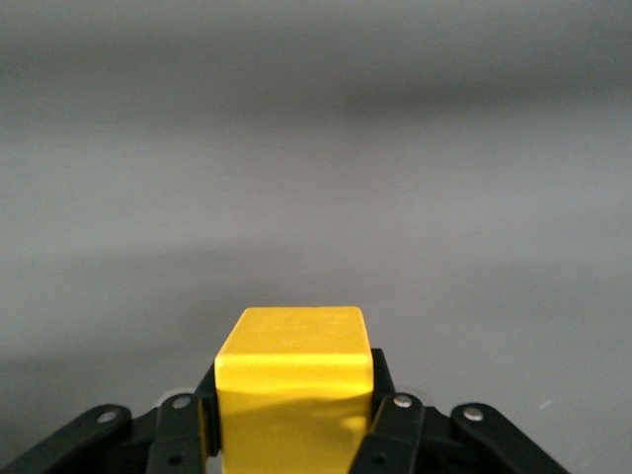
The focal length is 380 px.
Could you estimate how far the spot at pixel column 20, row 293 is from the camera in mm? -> 405 mm.
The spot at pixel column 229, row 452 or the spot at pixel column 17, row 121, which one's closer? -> The spot at pixel column 229, row 452.
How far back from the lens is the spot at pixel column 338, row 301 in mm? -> 397 mm.
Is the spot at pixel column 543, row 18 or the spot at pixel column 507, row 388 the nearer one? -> The spot at pixel column 543, row 18.
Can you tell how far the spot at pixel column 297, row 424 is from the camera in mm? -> 118 mm.
